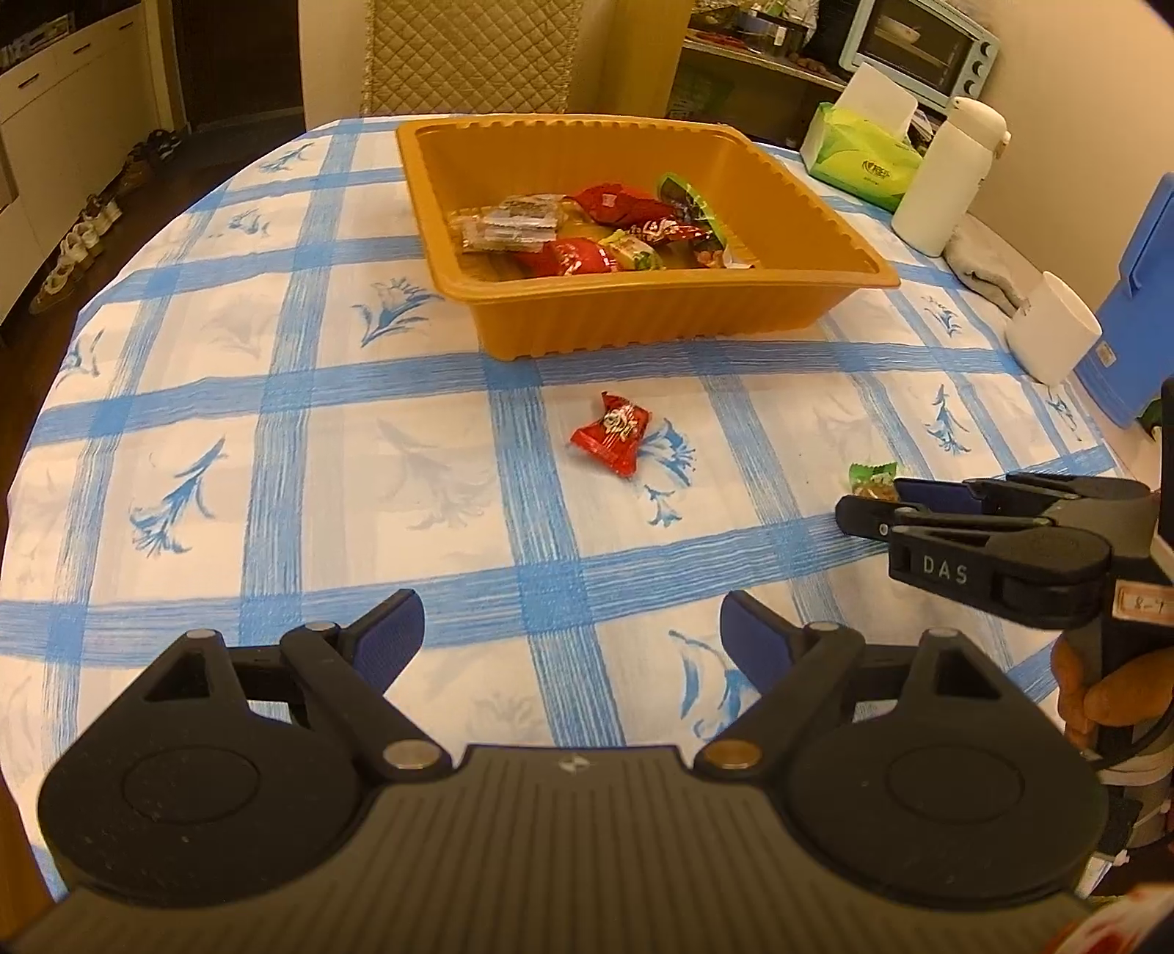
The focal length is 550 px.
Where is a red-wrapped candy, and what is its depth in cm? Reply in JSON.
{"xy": [613, 439], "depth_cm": 24.2}
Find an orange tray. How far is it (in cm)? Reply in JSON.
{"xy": [560, 153], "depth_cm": 35.3}
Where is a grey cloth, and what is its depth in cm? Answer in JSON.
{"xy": [972, 260], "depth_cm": 44.1}
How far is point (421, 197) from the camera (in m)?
0.244
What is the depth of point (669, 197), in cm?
36.1
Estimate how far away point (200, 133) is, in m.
2.021
